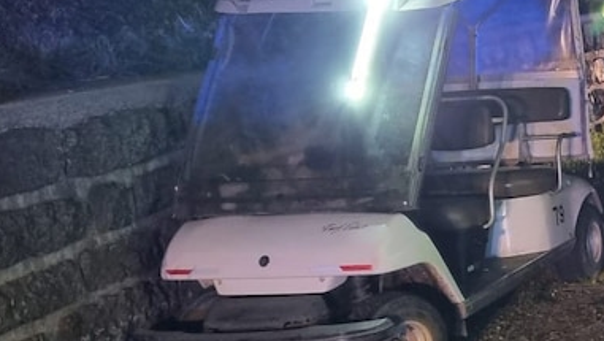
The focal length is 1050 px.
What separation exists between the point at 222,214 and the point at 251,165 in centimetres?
28

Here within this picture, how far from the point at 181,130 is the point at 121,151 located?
55 centimetres

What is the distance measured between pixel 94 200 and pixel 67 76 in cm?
113

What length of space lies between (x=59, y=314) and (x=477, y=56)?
136 inches

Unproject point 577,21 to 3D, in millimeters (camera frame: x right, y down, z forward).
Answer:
(1802, -974, 6862)

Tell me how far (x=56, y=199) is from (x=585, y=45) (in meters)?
7.39

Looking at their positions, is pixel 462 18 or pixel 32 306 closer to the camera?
pixel 32 306

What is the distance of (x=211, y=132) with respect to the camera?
5.38 metres

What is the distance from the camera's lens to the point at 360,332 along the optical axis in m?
4.67

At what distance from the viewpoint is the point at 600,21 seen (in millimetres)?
11374

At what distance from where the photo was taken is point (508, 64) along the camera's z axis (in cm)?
701

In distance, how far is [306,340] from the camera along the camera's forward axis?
15.2ft

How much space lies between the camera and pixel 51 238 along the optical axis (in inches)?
193

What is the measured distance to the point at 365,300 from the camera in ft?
16.3

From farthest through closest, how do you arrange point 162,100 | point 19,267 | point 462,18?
point 462,18 > point 162,100 > point 19,267

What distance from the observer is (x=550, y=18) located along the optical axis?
6.95 meters

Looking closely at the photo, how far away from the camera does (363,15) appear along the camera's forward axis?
17.4 ft

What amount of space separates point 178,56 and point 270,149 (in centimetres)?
180

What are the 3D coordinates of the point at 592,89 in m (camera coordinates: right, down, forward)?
(3.06, -0.85, 11.08)

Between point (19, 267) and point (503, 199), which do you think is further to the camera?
point (503, 199)

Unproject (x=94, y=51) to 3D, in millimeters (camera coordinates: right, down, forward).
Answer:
(-1264, -724, 6397)

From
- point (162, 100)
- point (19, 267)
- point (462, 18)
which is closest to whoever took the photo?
point (19, 267)

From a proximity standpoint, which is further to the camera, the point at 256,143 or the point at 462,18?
the point at 462,18
